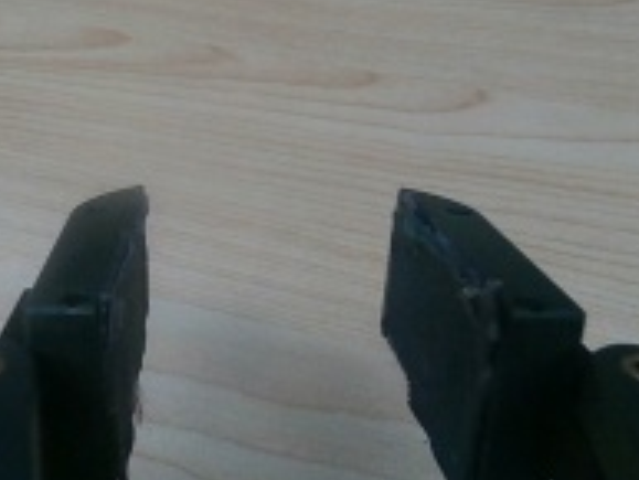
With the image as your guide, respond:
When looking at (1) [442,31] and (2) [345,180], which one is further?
(1) [442,31]

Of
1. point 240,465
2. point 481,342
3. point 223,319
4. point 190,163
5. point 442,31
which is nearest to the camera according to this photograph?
point 481,342

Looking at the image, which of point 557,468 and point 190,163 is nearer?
point 557,468

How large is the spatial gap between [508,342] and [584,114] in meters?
0.167

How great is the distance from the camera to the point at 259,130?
8.34 inches

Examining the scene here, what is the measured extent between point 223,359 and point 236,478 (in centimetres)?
2.8

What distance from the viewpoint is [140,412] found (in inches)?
6.18

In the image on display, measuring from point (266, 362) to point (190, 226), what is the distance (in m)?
0.044

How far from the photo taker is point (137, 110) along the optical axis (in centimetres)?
21.3

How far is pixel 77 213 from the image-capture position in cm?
9.6

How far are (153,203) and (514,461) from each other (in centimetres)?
13.2

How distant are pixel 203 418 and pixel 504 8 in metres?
0.176

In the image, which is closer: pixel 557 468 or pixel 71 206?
pixel 557 468

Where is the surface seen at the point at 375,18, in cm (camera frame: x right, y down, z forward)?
(1.8, -7.5, 24.8)

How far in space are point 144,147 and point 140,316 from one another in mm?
120

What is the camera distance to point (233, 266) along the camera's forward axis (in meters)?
0.183

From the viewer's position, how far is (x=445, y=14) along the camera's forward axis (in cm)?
25.1

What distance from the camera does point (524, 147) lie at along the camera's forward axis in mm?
216

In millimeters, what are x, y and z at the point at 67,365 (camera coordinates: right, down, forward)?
(-26, 13, 73)

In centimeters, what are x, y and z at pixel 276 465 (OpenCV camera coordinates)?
(-1.0, 4.8, 15.4)

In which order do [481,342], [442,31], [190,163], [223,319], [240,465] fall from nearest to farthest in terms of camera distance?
[481,342]
[240,465]
[223,319]
[190,163]
[442,31]

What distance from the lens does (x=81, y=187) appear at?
0.194 metres

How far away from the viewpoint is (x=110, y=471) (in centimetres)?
7.8
